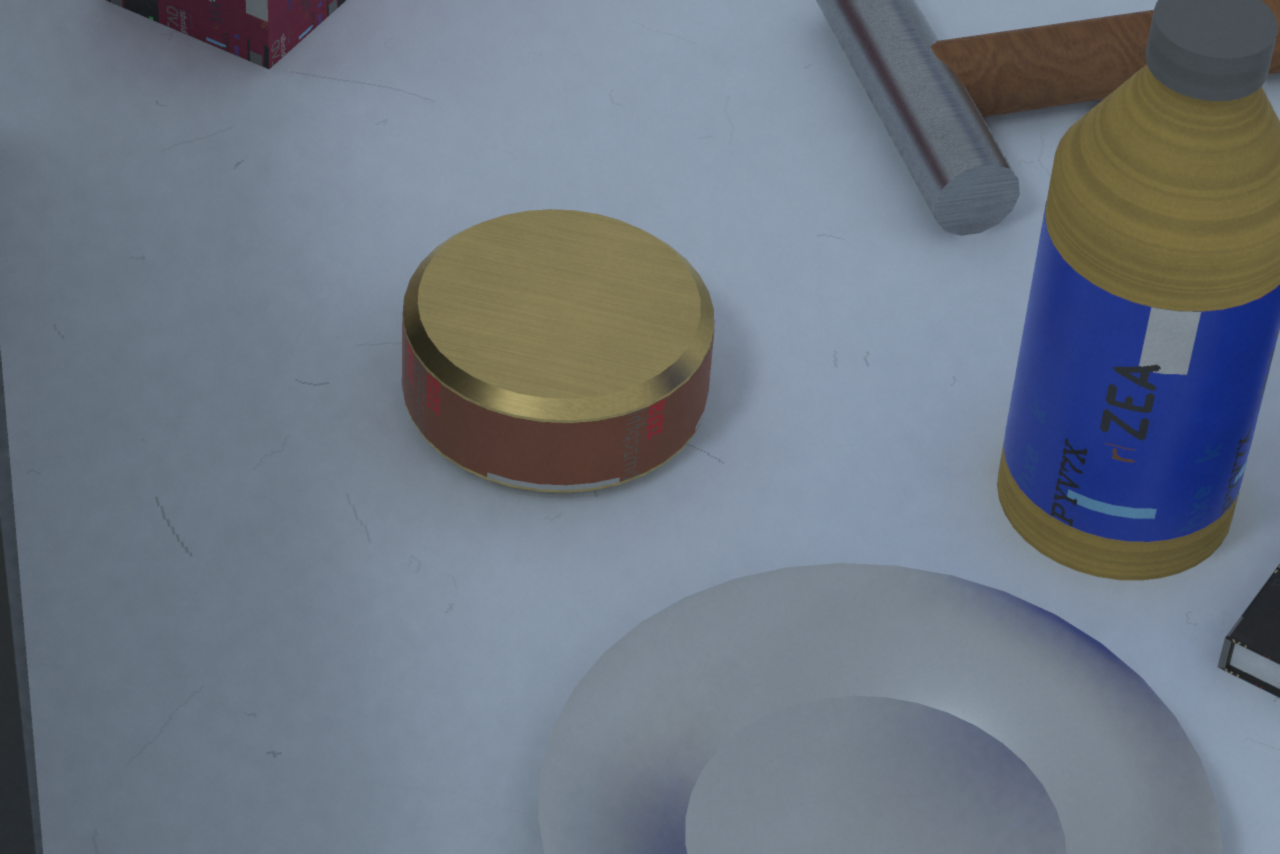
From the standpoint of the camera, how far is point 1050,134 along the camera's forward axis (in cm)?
105.5

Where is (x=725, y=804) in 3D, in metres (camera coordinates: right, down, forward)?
(0.021, 0.093, 0.851)

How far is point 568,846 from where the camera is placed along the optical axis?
32.51 inches

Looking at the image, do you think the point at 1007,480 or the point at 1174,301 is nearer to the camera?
the point at 1174,301

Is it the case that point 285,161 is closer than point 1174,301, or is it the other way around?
point 1174,301

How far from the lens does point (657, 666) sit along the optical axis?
87.1cm

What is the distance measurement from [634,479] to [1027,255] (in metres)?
0.153

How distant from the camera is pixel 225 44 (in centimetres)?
105.9

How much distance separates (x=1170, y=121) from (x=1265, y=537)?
5.86 inches

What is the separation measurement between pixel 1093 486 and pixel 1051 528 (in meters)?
0.023

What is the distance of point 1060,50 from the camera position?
104.6 centimetres

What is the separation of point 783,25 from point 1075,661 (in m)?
0.287

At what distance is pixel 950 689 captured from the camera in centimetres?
87.9

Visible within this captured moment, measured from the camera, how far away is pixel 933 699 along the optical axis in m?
0.879

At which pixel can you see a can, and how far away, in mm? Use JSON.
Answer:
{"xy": [556, 350], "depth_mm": 921}

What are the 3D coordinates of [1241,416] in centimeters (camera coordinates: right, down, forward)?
(15.5, -0.3, 89.0)

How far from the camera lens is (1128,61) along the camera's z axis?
1052 mm

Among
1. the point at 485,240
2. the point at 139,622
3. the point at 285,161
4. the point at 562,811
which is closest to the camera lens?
the point at 562,811
